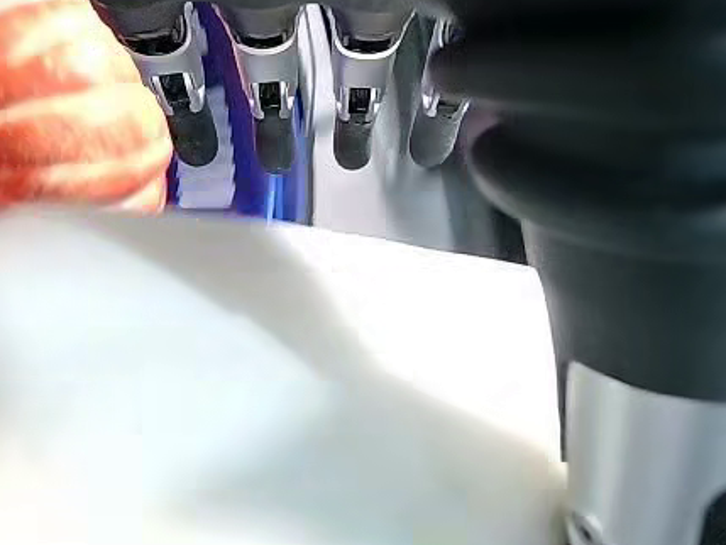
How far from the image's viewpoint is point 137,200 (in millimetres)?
349

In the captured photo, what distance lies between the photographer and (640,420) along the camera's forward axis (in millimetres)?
66

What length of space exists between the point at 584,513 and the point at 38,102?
33.8cm

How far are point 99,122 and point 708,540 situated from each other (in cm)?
34.1

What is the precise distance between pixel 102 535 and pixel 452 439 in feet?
0.242

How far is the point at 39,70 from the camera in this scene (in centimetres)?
29.2

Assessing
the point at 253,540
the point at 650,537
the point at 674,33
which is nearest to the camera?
the point at 674,33

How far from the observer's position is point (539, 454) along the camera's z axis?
0.356ft

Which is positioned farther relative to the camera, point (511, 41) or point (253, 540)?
point (253, 540)

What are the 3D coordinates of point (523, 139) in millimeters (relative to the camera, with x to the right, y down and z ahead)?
(17, -14, 58)

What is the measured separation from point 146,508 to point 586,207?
100 millimetres

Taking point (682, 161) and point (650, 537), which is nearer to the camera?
point (682, 161)

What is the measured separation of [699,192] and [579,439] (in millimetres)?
39

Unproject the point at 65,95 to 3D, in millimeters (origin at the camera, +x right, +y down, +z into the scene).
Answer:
(-176, -105, 300)

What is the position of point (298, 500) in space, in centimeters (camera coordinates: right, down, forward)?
(-1.3, 4.6, 10.6)

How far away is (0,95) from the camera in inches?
11.43

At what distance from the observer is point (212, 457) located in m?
0.110

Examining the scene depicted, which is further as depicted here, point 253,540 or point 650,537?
point 253,540

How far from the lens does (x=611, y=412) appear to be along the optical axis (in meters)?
0.068

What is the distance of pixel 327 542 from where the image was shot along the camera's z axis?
0.333 feet

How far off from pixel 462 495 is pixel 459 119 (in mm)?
102

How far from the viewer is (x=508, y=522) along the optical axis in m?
0.102

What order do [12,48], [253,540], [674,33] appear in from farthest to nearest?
[12,48] > [253,540] > [674,33]
